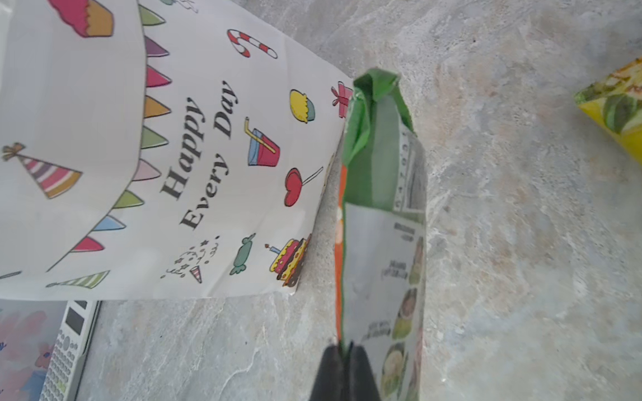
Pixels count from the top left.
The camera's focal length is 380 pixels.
Find which of the point at (406, 86) and the point at (621, 13) lies farther from the camera.
Answer:
the point at (406, 86)
Measure how far the point at (406, 86) and the point at (483, 232) are from each other.
Answer:
~140 mm
Does the point at (66, 75) or the point at (459, 189) sit farther from the camera?
Answer:
the point at (459, 189)
Which is the more distant of the point at (342, 360) and the point at (483, 232)?
Answer:
the point at (483, 232)
